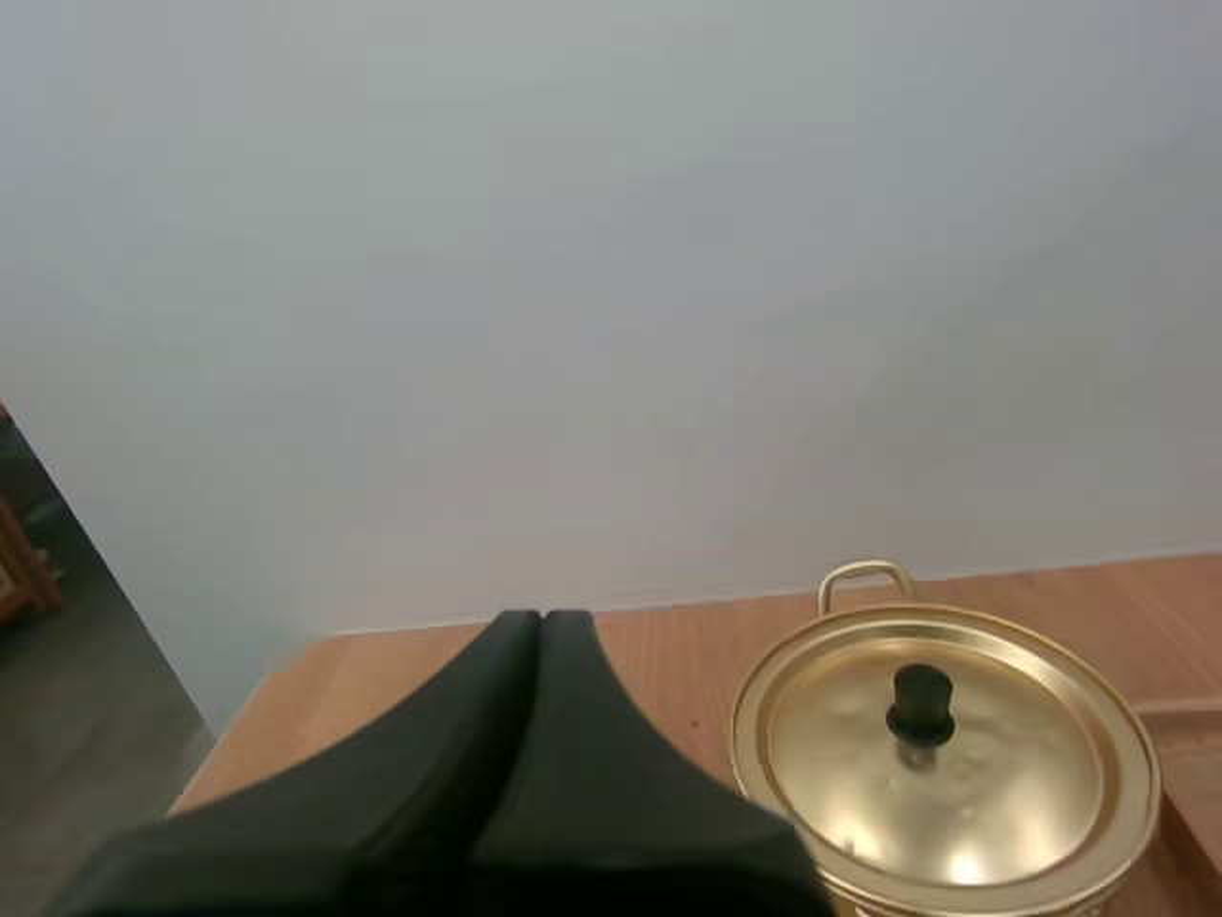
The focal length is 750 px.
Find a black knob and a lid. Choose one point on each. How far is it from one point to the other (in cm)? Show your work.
Black knob: pixel (923, 721), depth: about 30.8 cm
Lid: pixel (957, 765), depth: about 30.0 cm
Offset across the image: about 1.9 cm
Depth offset = 30.8 - 30.0 = 0.8 cm
Straight-line distance = sqrt(offset across the image^2 + depth offset^2) = sqrt(1.9^2 + 0.8^2) = 2.1 cm
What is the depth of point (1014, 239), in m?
0.419
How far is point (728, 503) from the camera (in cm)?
51.0
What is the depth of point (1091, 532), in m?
0.500
